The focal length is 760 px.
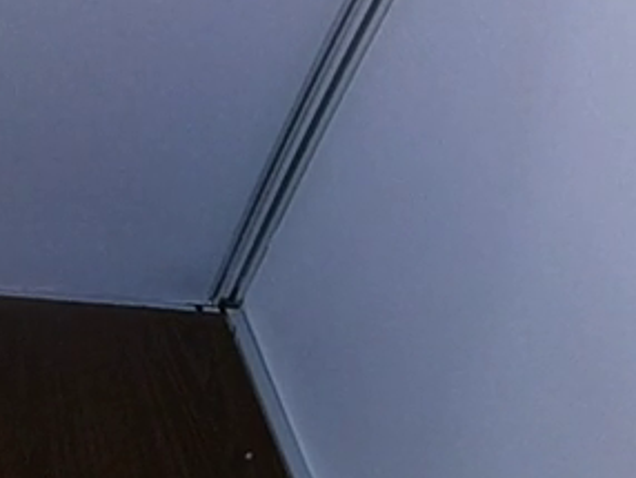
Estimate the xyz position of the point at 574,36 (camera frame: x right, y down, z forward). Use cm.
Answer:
(17.9, -14.8, 50.6)

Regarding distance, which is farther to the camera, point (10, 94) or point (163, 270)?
point (163, 270)

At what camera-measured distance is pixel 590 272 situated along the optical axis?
0.468 metres

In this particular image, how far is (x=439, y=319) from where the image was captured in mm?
586

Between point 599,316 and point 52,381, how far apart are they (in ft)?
1.561

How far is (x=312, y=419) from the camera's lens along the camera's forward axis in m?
0.724

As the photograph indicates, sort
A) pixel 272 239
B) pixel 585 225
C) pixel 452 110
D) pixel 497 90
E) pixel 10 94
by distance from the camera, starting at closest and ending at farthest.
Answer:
1. pixel 585 225
2. pixel 497 90
3. pixel 452 110
4. pixel 10 94
5. pixel 272 239

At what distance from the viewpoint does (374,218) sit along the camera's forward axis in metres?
0.679

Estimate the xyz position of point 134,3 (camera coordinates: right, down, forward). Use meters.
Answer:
(-0.167, -0.214, 0.650)

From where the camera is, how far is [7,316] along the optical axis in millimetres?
694

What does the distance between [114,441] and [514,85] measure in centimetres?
44.5

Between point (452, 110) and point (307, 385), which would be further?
point (307, 385)

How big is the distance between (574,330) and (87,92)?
48.3 cm

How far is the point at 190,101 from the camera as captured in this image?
2.410 ft

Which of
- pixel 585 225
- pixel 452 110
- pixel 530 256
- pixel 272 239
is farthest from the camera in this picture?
pixel 272 239

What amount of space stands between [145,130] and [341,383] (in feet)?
1.027

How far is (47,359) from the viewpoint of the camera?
0.675m

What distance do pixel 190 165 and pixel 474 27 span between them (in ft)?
1.085

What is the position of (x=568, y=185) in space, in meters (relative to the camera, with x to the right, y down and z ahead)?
(0.168, -0.039, 0.493)

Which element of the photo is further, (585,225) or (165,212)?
(165,212)

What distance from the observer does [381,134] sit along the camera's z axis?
68.8 cm

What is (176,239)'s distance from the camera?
831 millimetres

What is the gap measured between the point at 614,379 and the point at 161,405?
42.4 cm
